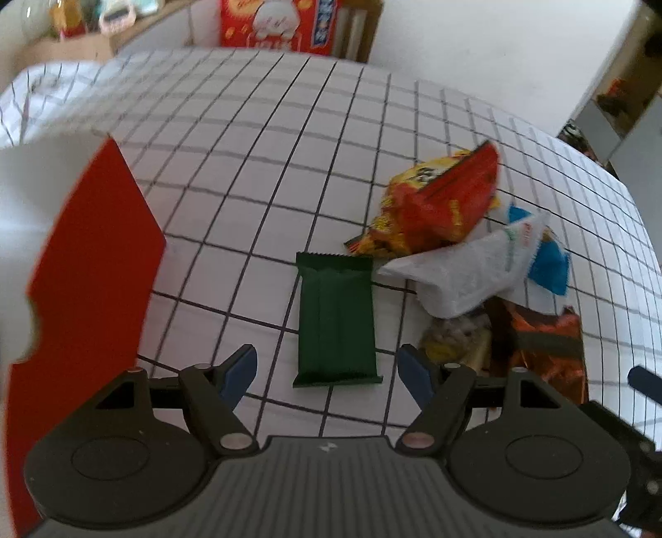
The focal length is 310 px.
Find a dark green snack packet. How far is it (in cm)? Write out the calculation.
Position in the image: (336, 325)
Endpoints: (337, 255), (337, 384)
Size in the image = 384 - 255 = 129 px
Actual size: about 8.6 cm
Depth = focal length * actual size / size in the image = 310 * 8.6 / 129 = 20.7 cm
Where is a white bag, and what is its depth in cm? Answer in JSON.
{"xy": [456, 277], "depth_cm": 16.9}
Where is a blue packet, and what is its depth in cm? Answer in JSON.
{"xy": [548, 271], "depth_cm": 21.3}
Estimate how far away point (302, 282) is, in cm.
20.3
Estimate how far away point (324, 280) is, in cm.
20.5
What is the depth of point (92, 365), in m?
0.123
